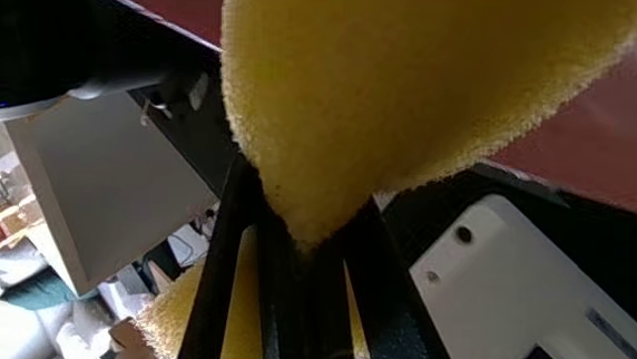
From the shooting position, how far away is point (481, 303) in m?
0.326

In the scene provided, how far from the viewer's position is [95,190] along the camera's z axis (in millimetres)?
1570

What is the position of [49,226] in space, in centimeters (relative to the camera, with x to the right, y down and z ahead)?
(-57.9, 10.2, 147.6)

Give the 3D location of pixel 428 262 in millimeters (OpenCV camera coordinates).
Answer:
(59, 46, 400)

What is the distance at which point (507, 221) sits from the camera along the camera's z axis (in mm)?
377

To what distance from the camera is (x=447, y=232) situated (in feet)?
1.304

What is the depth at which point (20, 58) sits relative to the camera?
0.343m

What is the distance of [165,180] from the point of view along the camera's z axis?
1.727 metres

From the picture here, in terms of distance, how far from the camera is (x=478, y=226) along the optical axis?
0.383 metres

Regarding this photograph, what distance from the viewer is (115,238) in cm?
165.3

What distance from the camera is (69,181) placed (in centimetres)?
151.2

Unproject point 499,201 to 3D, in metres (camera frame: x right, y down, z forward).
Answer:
(0.093, 0.012, 0.389)
